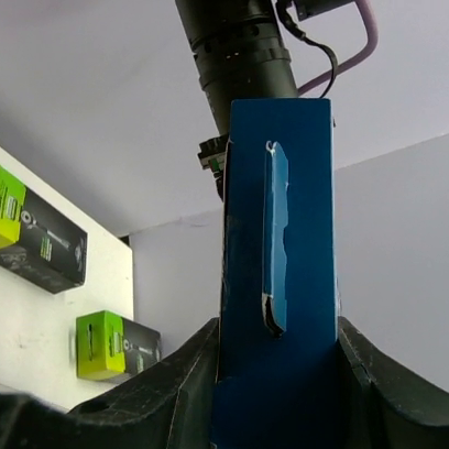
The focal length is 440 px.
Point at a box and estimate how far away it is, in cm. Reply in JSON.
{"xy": [2, 220], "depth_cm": 52.8}
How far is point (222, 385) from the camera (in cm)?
11.5
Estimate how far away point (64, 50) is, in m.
0.565
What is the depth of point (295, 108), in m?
0.138
